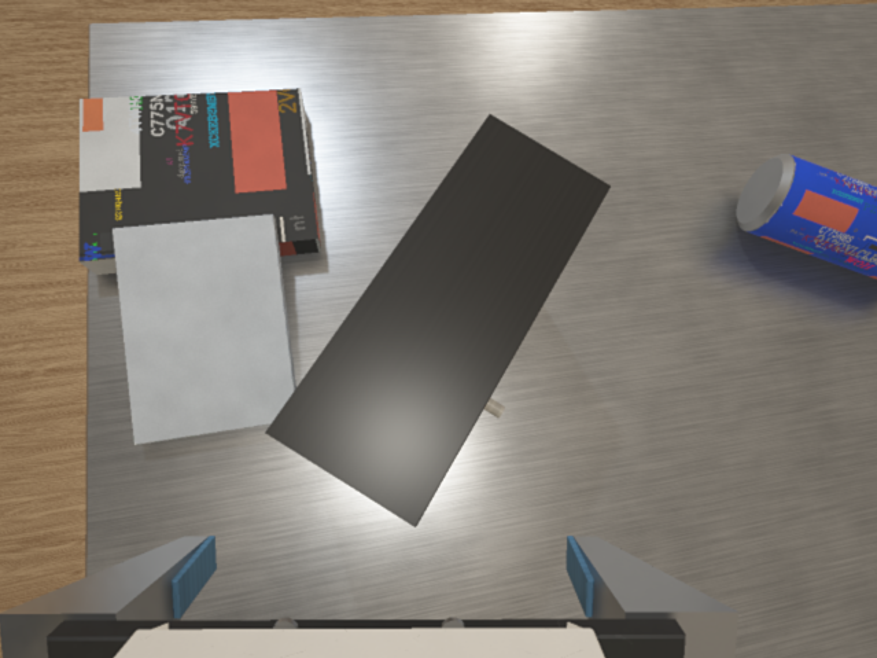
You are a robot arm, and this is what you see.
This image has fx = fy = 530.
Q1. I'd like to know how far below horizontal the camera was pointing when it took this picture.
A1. 73 deg

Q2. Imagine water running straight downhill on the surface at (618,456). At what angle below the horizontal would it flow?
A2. 0 deg

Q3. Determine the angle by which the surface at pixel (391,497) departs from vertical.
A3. 90 deg

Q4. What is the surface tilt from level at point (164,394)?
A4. 11 deg

